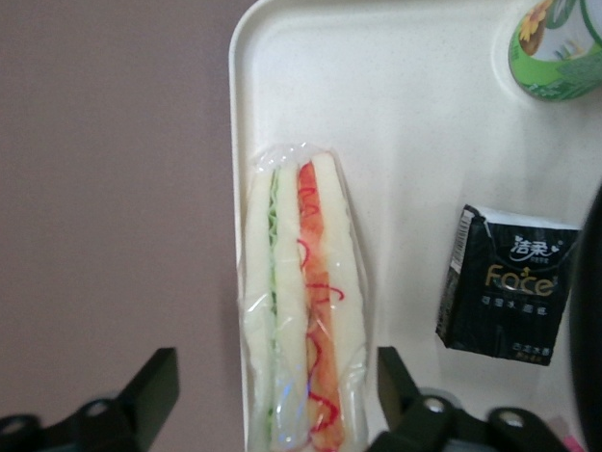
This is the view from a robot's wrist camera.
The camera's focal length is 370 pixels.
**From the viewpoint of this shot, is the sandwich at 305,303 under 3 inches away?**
Nope.

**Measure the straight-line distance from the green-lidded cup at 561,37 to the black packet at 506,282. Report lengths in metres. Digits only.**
0.109

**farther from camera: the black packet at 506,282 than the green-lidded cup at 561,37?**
Yep.

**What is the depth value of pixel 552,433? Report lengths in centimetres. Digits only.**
8.7

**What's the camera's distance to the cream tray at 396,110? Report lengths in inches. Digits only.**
7.9

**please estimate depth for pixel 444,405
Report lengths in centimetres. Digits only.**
9.7

